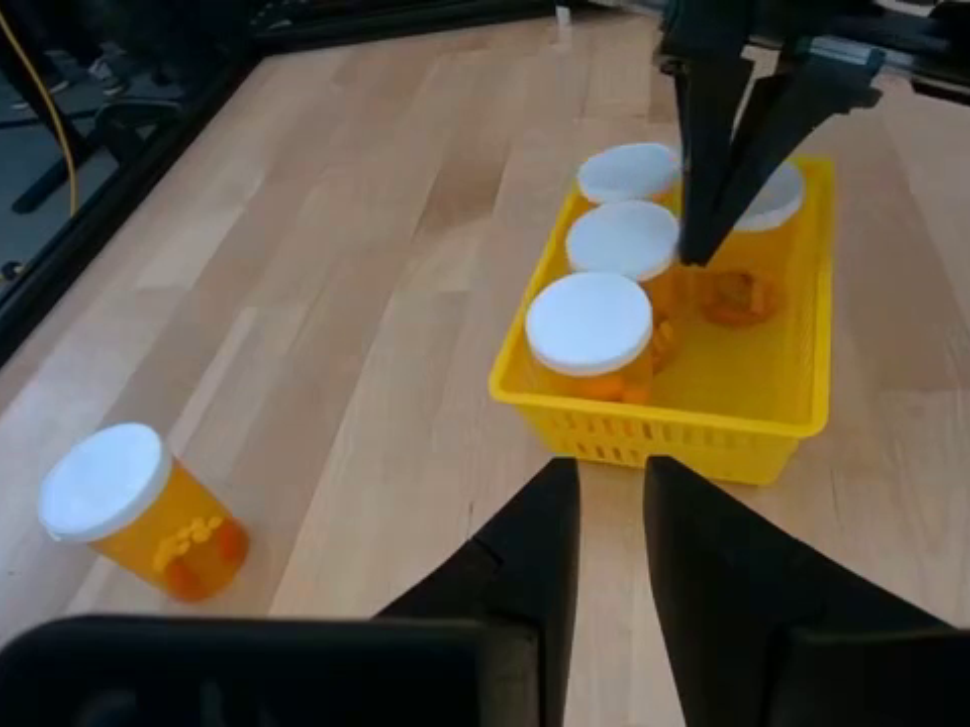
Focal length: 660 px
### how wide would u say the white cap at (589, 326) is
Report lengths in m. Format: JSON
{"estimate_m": 0.044}

